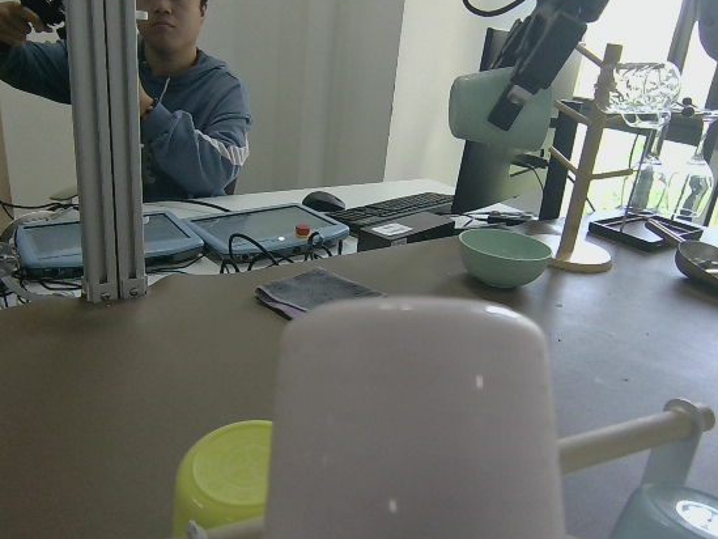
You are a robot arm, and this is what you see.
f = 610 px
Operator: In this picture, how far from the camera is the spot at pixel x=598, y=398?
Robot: 61.1cm.
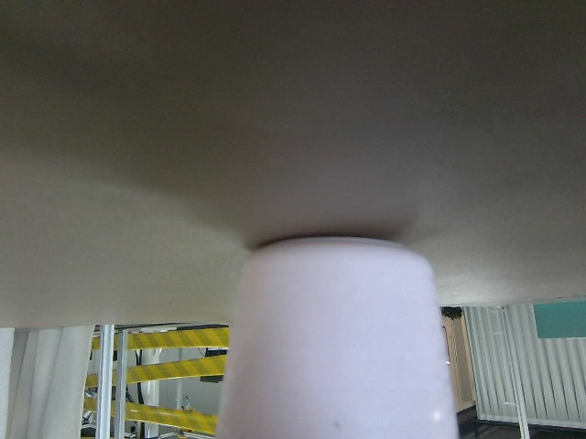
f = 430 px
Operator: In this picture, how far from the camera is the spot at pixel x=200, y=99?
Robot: 4.5cm.
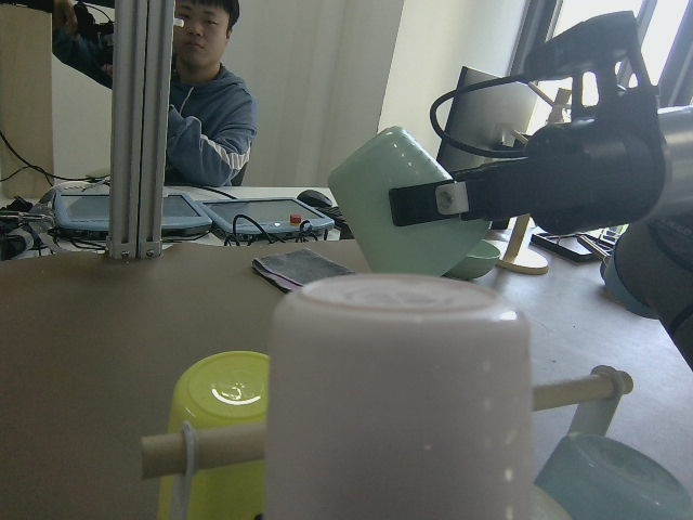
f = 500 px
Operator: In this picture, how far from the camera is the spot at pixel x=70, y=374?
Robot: 45.3cm.
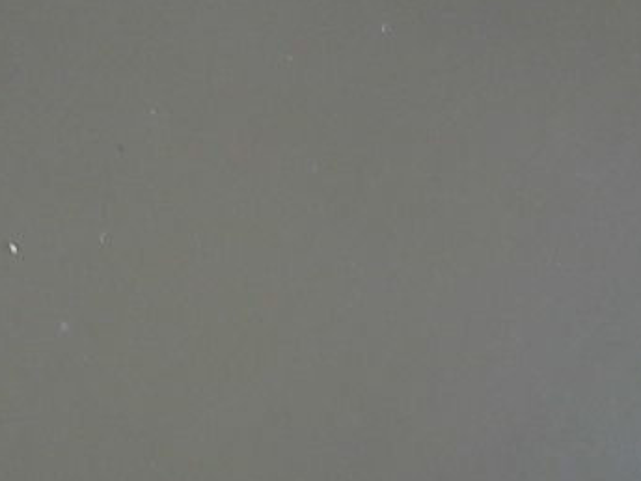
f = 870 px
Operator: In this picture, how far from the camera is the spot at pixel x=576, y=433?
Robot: 38.1cm.
